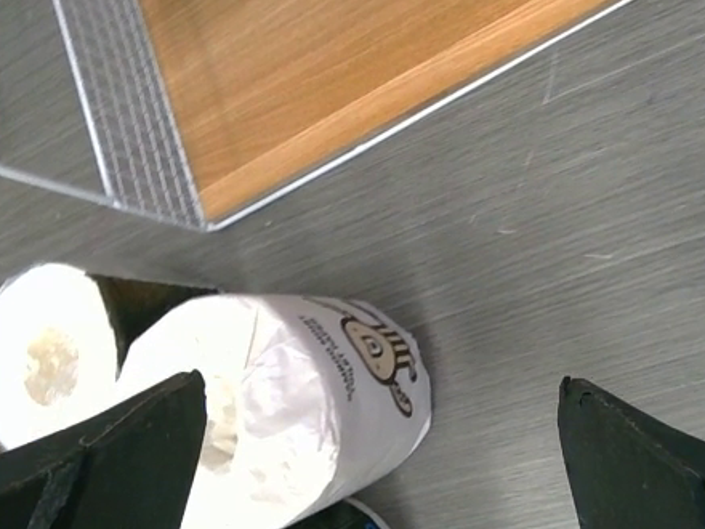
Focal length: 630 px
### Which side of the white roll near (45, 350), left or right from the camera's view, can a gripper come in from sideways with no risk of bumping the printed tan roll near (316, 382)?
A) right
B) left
B

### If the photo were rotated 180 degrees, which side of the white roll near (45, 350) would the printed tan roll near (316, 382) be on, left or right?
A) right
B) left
B

